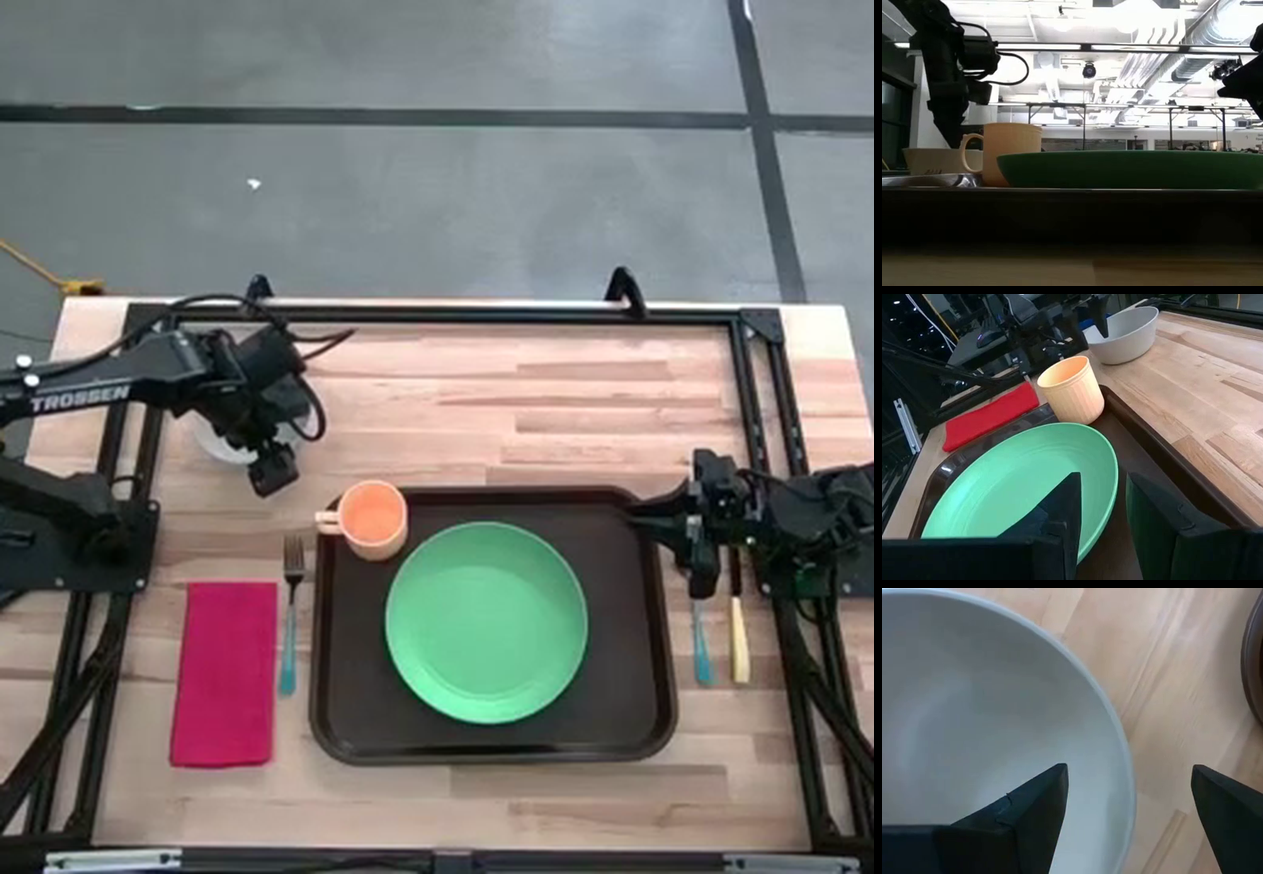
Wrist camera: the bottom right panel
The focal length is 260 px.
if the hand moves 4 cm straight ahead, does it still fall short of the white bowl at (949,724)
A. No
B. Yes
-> B. Yes
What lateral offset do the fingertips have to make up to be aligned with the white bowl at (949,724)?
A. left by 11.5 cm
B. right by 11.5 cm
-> A. left by 11.5 cm
